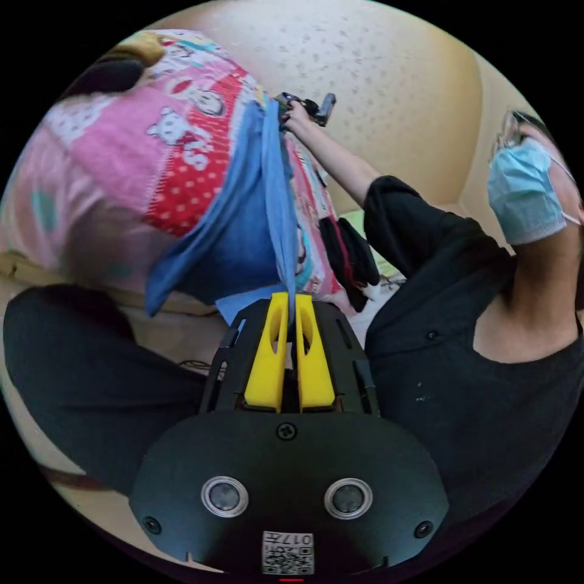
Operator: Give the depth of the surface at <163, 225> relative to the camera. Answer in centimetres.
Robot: About 16.0 cm.
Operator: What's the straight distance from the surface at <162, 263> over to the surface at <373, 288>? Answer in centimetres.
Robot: About 95.2 cm.
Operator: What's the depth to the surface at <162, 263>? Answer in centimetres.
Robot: About 21.6 cm.
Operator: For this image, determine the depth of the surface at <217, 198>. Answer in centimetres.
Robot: About 20.6 cm.
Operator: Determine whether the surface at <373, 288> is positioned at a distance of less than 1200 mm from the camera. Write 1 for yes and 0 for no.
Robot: 1
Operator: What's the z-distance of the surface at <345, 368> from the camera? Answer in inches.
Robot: About 2.9 in.
